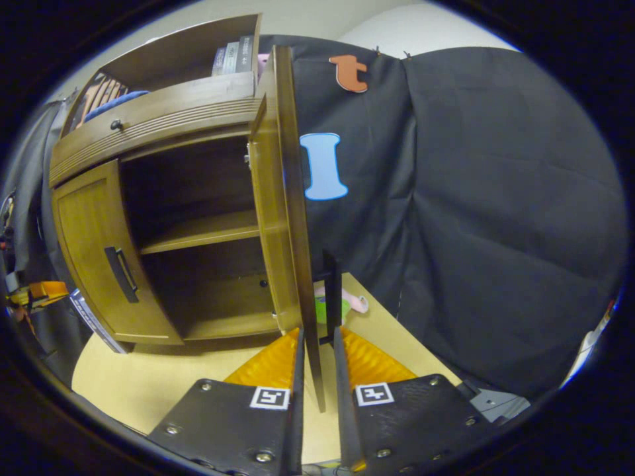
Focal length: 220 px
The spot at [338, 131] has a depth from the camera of 82.4 centimetres.
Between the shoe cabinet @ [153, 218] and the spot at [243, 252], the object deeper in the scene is the spot at [243, 252].
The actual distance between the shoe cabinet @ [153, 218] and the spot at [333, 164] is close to 72.6 centimetres.
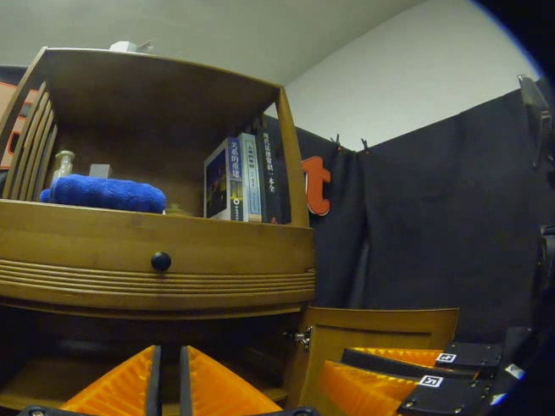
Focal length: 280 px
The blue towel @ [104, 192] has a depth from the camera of 32.6 centimetres.
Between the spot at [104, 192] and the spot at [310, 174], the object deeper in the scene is the spot at [310, 174].
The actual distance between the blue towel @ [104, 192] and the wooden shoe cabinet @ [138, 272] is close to 14.4 centimetres.
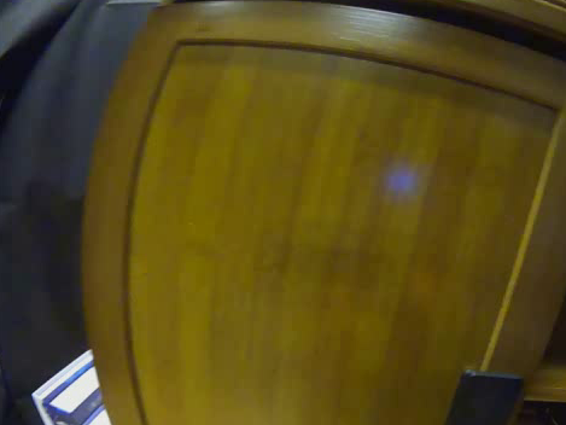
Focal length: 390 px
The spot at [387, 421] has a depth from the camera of 18.9 centimetres.
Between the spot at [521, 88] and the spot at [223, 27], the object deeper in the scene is the spot at [223, 27].
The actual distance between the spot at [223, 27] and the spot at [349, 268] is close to 15.9 centimetres.
